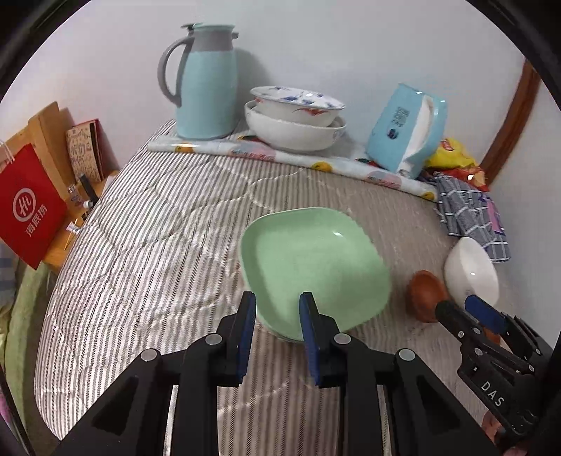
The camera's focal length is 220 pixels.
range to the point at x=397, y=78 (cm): 33.9
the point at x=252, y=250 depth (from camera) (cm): 22.6
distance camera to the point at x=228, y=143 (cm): 34.1
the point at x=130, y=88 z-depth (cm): 35.9
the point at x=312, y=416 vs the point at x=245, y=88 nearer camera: point at x=312, y=416
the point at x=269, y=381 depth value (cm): 16.9
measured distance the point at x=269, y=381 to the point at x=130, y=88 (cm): 69.1
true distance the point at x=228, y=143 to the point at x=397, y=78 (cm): 43.4
